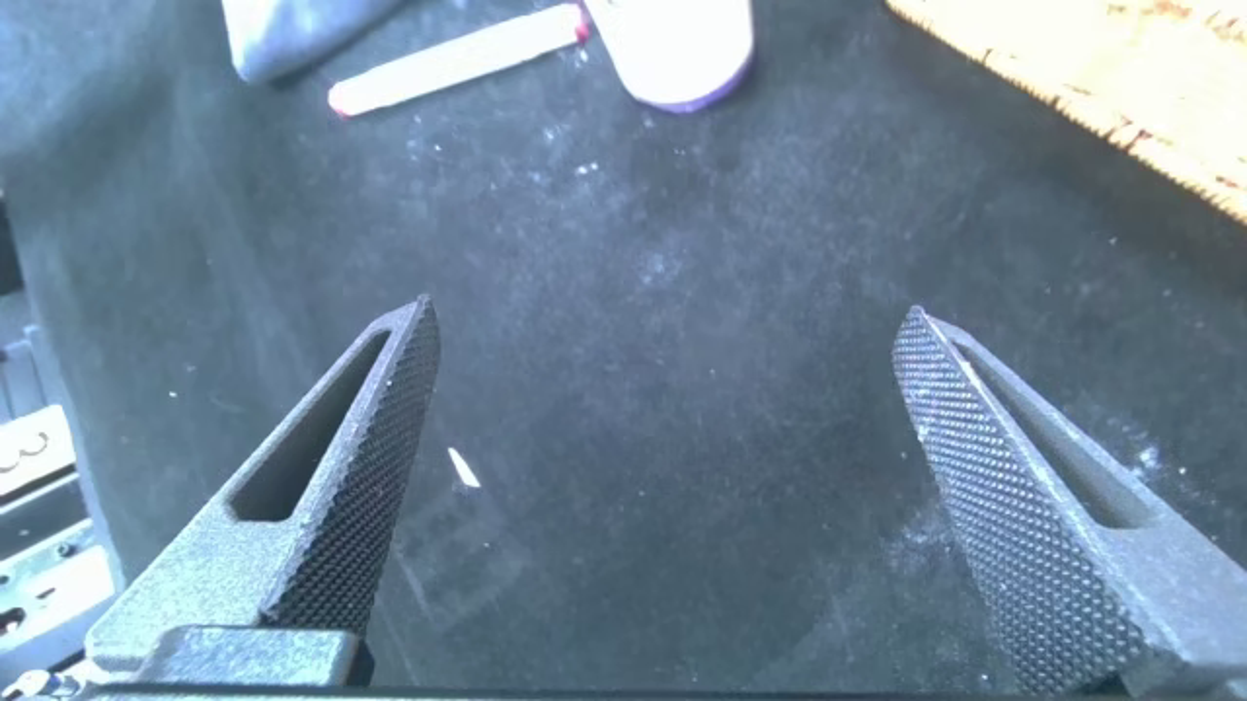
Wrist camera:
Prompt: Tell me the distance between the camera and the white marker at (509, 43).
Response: 32.8 centimetres.

